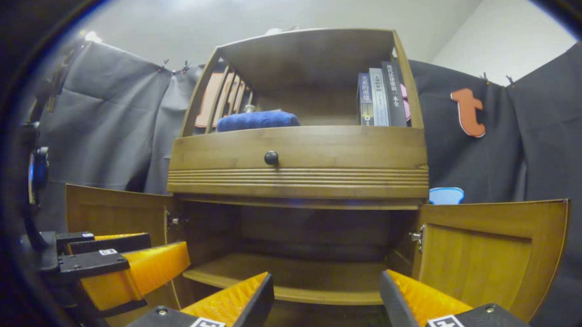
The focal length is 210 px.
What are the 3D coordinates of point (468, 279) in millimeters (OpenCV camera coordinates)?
(193, 142, 130)

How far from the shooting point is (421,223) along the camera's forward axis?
285mm

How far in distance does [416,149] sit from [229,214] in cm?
52.8

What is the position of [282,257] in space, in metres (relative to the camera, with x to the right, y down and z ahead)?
(-0.033, 0.308, 0.548)

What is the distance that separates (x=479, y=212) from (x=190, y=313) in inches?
10.35

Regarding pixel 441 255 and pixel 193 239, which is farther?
pixel 193 239

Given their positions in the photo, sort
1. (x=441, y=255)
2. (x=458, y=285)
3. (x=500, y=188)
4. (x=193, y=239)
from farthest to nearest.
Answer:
1. (x=500, y=188)
2. (x=193, y=239)
3. (x=441, y=255)
4. (x=458, y=285)

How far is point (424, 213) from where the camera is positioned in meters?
0.279

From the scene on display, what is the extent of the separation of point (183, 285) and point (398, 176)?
0.538m

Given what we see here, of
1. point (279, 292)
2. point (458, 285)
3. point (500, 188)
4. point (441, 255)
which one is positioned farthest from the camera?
point (500, 188)

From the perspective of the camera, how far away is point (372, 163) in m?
0.318

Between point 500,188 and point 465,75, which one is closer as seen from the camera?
point 500,188

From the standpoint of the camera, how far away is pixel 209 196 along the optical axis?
38.2 cm

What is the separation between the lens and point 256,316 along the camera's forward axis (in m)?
0.084

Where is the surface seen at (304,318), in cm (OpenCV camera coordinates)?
(1.9, 60.4, 52.8)

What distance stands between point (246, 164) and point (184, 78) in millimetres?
951

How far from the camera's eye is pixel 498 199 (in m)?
0.529

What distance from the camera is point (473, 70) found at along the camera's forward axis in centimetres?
118.1

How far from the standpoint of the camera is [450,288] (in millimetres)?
159

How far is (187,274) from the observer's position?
14.66 inches

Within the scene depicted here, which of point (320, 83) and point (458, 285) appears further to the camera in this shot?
point (320, 83)

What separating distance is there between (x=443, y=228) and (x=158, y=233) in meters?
0.511

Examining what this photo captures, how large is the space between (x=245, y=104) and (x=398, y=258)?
0.816 m
